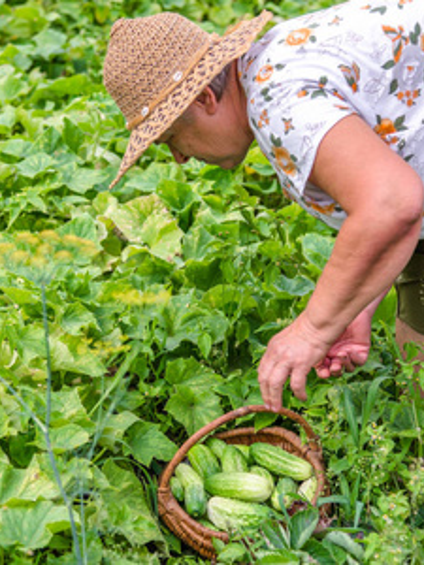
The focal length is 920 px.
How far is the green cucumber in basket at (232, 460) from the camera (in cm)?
254.7
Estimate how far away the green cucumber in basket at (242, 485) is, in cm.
243.4
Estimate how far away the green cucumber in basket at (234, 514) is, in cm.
238.1
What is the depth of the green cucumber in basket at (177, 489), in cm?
247.7
